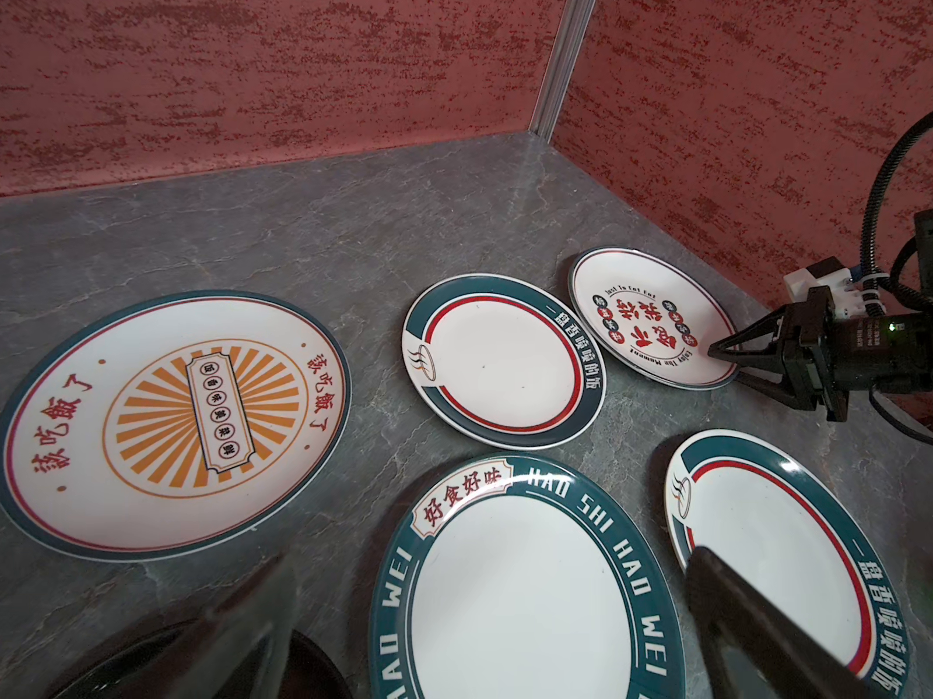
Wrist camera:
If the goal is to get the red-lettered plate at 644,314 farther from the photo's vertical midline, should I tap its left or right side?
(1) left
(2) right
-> (1)
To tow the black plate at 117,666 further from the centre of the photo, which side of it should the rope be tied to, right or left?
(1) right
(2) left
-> (2)
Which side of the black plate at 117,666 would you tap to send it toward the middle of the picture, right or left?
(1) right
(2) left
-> (2)
